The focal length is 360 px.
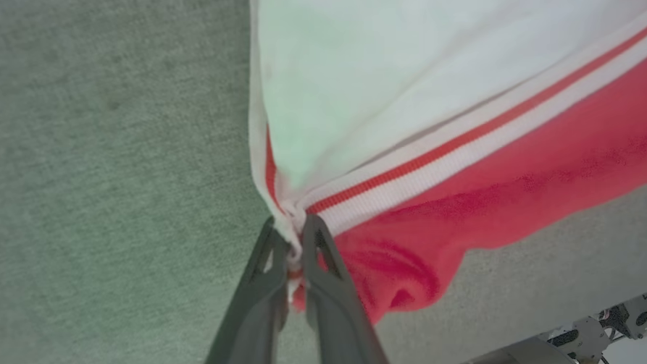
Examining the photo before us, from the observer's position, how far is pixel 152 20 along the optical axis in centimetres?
8.8

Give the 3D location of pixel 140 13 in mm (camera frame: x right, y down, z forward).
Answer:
(-47, -44, 86)

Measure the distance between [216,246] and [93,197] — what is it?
0.040m

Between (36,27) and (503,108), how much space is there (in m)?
0.141

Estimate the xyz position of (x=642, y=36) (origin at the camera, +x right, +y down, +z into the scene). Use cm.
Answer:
(10.8, -4.9, 12.1)

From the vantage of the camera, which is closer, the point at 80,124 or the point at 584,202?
the point at 80,124

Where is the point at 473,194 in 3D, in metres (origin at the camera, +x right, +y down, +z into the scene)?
(0.053, 0.004, 0.131)

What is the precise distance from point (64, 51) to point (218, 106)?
42mm

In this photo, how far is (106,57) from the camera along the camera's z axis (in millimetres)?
89

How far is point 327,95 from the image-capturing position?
0.326 feet

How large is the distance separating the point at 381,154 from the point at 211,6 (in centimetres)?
6.8

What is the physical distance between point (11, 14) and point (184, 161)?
5.7 centimetres

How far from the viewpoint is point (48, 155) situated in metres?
0.095

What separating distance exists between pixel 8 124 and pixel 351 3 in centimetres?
9.9

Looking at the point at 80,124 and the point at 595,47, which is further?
the point at 595,47

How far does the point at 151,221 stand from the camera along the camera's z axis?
109mm

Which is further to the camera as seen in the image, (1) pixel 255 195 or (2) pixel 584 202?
(2) pixel 584 202

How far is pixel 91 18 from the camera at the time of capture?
8.5cm

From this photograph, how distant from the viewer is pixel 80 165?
9.8 centimetres

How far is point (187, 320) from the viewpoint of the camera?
129 millimetres

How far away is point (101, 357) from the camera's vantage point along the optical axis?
5.05 inches
